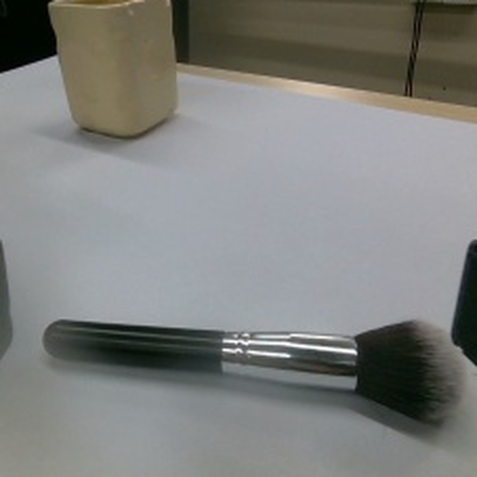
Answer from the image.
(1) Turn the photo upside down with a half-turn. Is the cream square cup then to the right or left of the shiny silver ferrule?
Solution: right
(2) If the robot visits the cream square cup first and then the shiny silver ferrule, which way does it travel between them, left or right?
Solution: right
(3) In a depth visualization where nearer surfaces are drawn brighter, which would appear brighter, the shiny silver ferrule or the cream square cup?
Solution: the shiny silver ferrule
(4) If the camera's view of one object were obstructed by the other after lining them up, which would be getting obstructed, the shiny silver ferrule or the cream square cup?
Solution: the cream square cup
